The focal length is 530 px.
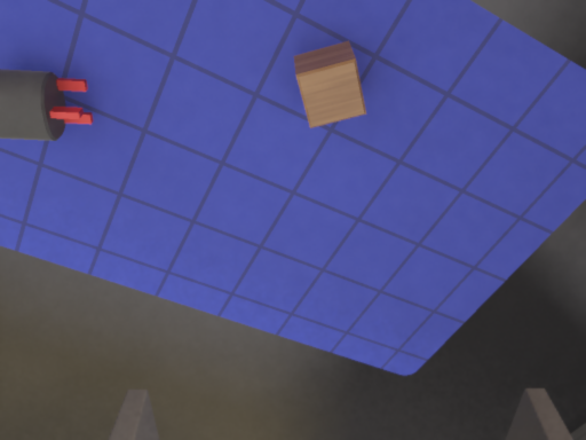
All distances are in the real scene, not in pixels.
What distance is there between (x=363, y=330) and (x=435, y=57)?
0.819 feet

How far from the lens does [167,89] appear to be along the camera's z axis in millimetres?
339

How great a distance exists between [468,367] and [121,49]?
1.366 feet

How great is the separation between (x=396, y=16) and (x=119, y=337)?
0.350 metres

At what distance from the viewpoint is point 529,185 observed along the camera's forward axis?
39.2 centimetres

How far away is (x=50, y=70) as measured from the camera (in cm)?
32.9

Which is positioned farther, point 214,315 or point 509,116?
point 214,315

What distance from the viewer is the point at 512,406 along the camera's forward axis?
553 mm

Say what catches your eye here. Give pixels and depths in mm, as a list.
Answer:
- plug (38, 104): 305 mm
- cube (330, 84): 304 mm

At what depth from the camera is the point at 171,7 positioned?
12.19 inches

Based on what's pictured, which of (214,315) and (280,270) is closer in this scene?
(280,270)

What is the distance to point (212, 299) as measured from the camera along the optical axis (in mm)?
448

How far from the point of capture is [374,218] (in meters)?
0.404

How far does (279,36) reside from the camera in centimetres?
32.2

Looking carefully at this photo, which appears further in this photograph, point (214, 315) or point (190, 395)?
point (190, 395)

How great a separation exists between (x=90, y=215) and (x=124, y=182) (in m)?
0.041

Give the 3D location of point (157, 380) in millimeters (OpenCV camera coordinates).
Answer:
(-131, 155, 509)

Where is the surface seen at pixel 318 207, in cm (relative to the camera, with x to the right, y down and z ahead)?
(1.9, -0.9, 39.7)
